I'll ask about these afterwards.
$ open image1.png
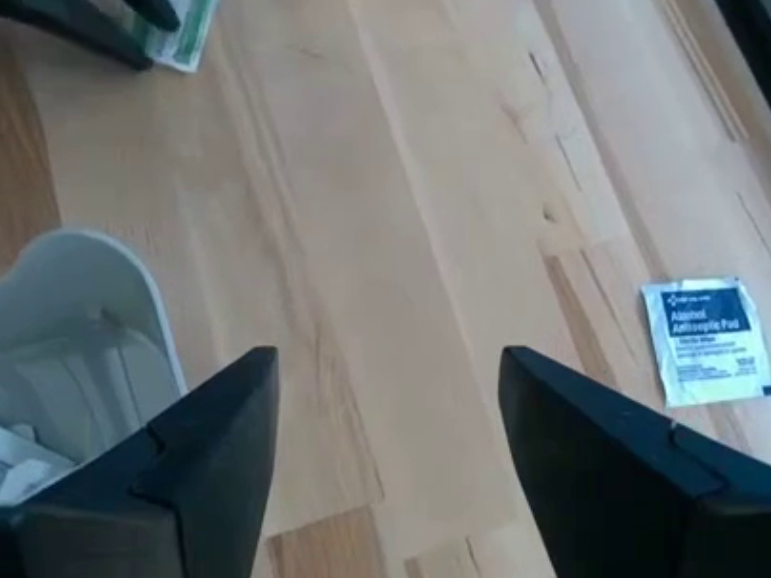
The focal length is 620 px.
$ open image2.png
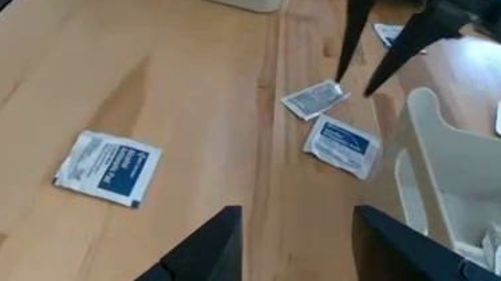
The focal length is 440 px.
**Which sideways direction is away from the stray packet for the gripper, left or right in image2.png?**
right

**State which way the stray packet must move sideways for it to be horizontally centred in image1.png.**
left

